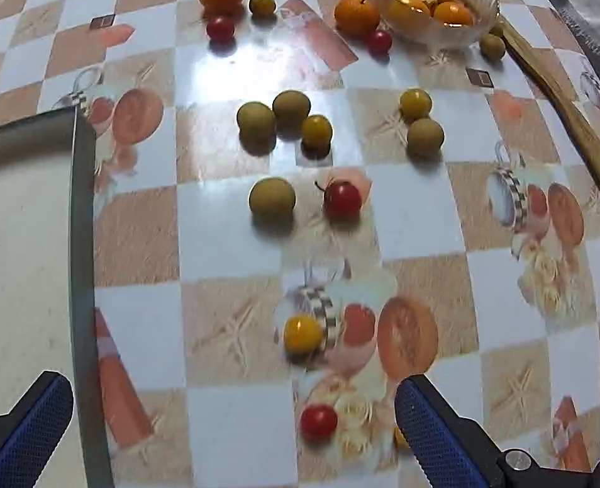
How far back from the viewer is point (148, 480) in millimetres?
197

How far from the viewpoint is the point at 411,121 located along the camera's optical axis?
10.88 inches

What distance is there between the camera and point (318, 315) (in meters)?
0.234

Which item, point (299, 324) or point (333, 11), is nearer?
point (299, 324)

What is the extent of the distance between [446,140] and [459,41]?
0.091 m

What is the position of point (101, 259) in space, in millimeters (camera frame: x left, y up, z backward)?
(131, -9, -234)

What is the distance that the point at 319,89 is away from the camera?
27.9 cm

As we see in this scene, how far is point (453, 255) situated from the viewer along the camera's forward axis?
0.818 ft

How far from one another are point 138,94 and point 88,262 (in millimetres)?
140

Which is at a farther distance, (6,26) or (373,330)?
(6,26)

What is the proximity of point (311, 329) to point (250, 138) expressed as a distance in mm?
137

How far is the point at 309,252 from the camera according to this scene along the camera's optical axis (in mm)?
244

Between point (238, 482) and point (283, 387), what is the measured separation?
67 millimetres

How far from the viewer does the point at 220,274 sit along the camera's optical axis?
0.776 feet

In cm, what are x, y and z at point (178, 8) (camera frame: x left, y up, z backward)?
(10.3, 22.1, -30.0)

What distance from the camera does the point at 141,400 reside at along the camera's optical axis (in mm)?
212

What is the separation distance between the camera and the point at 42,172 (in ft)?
0.800

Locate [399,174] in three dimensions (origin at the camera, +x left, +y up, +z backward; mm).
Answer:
(-71, 49, -263)

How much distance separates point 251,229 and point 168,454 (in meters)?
0.153

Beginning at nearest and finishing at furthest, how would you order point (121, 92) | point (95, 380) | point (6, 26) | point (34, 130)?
1. point (95, 380)
2. point (34, 130)
3. point (121, 92)
4. point (6, 26)

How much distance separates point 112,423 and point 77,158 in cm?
17.6

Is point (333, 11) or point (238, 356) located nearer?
point (238, 356)

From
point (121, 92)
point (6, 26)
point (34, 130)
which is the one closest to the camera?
point (34, 130)
